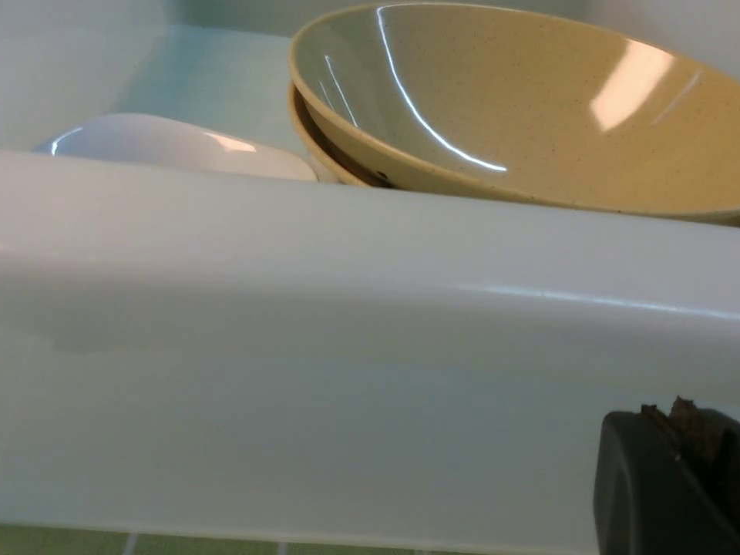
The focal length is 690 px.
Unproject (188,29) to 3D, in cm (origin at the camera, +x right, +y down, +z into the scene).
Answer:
(-15.1, -20.7, 59.3)

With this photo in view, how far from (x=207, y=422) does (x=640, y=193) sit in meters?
0.258

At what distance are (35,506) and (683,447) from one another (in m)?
0.191

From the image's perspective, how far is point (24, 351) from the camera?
0.162 meters

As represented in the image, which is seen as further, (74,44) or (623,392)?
(74,44)

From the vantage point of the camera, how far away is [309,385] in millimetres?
163

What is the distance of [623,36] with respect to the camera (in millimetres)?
390

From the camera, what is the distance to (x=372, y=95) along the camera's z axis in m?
0.381

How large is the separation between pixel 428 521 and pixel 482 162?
24.5 cm

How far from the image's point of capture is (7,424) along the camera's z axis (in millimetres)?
188

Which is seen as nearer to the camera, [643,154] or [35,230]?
[35,230]

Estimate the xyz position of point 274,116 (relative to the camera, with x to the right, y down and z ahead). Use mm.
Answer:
(-65, -110, 480)

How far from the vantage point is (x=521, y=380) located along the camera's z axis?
0.157 metres

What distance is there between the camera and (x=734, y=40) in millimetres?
357

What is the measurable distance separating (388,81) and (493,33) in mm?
73

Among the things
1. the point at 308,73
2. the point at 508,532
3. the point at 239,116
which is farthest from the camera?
the point at 239,116

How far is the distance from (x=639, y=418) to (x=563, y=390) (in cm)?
5.1

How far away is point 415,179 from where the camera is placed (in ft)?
0.798

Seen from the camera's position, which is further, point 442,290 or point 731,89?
point 731,89

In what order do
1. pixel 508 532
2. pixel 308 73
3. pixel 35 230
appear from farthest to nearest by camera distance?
pixel 308 73, pixel 508 532, pixel 35 230

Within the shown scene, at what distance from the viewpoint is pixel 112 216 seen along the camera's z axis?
0.139 metres

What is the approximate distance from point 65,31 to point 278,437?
347 millimetres

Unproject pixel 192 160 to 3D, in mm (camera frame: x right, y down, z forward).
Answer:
(-80, -53, 319)
